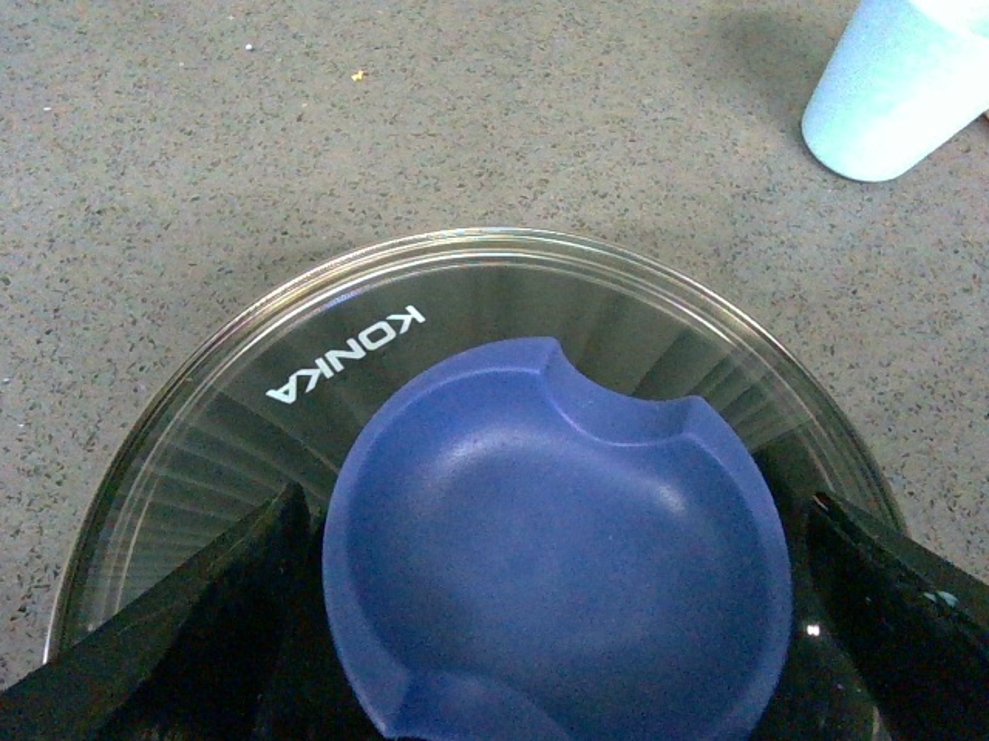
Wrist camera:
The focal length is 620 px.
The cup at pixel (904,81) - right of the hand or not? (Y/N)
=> Y.
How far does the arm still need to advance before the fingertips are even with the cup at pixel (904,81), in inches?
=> 8.1 inches.
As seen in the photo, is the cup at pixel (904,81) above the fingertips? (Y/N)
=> Y.
